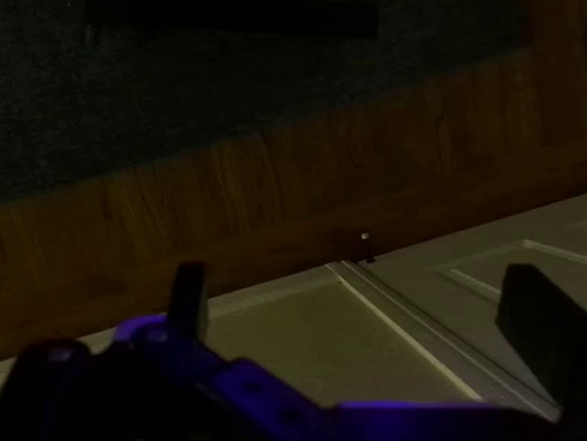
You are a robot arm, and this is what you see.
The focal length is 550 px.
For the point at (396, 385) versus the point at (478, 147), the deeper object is the point at (478, 147).
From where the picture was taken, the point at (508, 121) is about 1.47 meters away.
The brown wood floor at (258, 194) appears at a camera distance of 1.36 meters.
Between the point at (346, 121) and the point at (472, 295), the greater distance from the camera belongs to the point at (346, 121).
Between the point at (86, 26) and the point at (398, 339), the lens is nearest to the point at (398, 339).
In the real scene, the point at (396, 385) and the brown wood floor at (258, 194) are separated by 0.67 meters, point to point.
